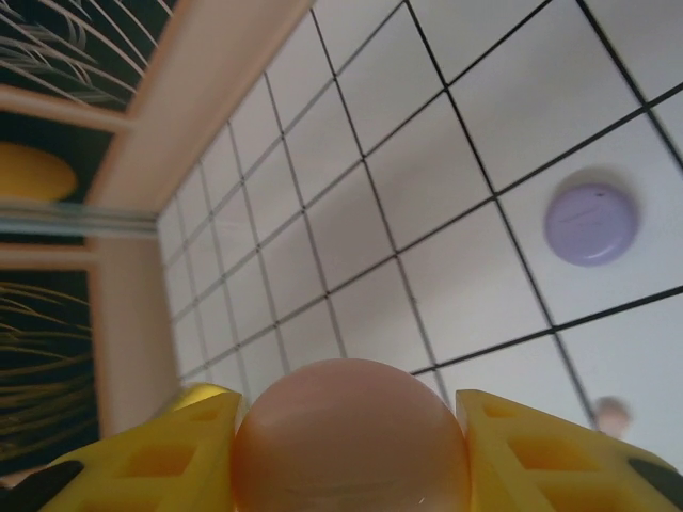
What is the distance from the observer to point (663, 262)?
0.230 meters

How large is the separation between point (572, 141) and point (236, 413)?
27.0 cm

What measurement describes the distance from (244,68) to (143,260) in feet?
1.468

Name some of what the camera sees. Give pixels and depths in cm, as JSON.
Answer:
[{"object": "pink charging case", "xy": [352, 437], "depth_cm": 7.7}]

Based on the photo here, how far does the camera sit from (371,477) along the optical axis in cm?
7.5

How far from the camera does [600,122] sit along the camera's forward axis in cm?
25.4

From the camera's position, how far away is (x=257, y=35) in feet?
1.685

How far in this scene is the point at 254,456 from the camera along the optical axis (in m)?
0.079

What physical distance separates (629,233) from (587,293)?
4.6 cm

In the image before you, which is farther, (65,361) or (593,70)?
(65,361)

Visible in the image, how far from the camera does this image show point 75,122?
569 mm

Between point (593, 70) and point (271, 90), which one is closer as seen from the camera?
point (593, 70)

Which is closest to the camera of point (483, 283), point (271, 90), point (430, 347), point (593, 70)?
point (593, 70)

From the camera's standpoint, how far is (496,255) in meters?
0.302

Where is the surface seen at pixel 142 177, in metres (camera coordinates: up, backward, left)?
(0.143, -0.721, 0.342)

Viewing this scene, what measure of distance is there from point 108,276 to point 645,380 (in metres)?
0.797

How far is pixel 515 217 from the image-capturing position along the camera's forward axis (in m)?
0.292

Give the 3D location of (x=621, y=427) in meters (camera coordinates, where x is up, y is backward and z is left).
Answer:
(-0.097, -0.243, -0.164)
